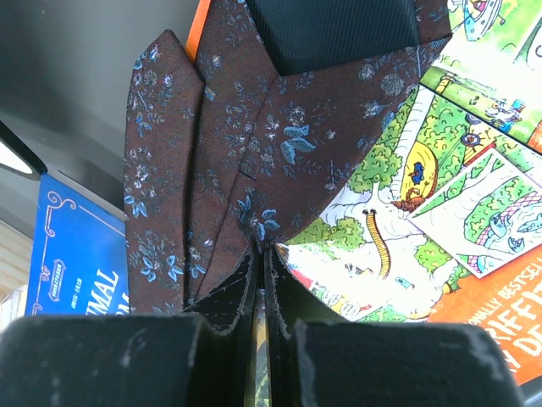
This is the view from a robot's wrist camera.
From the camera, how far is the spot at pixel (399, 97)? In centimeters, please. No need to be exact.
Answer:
Close to 11 centimeters.
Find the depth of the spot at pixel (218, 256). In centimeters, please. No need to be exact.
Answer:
Depth: 15 centimeters.
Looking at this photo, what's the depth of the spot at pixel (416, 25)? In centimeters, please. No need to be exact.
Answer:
Estimated at 10 centimeters.
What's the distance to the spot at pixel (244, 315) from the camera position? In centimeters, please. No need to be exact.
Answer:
The camera is 8 centimeters from the spot at pixel (244, 315).
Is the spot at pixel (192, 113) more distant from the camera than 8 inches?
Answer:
No
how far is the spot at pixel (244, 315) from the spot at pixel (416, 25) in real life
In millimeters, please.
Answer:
Close to 95 millimeters.
